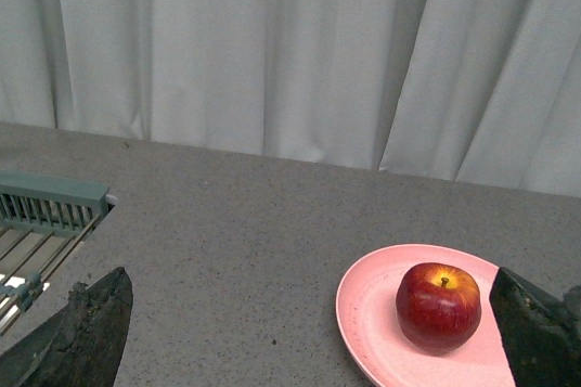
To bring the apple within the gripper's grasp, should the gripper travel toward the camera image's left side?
no
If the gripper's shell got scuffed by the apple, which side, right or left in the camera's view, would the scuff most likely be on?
right
